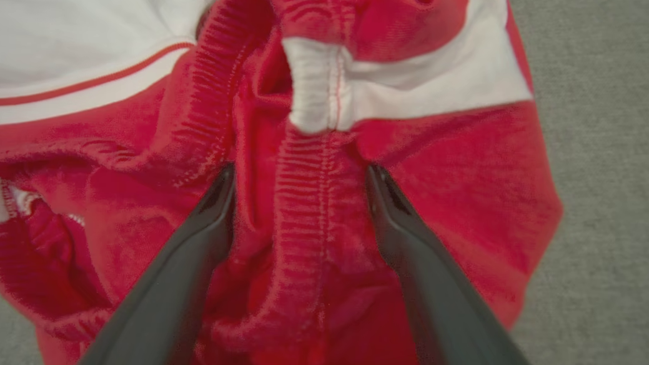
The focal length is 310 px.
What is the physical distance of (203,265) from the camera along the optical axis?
71mm

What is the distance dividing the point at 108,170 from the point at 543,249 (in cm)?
15.7

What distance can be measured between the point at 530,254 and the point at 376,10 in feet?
0.315

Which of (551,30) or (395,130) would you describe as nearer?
(395,130)

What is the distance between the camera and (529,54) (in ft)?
0.467

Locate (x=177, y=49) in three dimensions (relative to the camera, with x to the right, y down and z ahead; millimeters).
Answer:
(-61, -56, 118)

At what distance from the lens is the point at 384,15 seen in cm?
8.5

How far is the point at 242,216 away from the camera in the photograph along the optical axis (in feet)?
0.295

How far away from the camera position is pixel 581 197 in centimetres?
11.9

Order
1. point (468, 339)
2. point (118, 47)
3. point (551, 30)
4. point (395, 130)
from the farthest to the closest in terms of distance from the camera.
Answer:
1. point (551, 30)
2. point (118, 47)
3. point (395, 130)
4. point (468, 339)

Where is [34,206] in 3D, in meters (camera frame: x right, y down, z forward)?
(-0.120, 0.011, 0.113)

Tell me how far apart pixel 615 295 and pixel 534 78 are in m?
0.089

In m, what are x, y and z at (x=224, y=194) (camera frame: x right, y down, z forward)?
(-0.029, 0.003, 0.088)

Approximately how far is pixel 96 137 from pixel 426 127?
0.125 m

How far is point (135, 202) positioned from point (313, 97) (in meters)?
0.076

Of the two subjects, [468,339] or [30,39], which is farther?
[30,39]

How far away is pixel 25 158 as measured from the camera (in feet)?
0.336

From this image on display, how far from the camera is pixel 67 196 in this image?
111 millimetres

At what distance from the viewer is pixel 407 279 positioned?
0.077 metres

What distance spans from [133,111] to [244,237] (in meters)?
0.074

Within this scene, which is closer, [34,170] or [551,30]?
[34,170]

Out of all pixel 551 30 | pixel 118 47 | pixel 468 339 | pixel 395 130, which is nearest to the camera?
pixel 468 339

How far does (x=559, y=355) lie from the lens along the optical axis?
10.5 cm
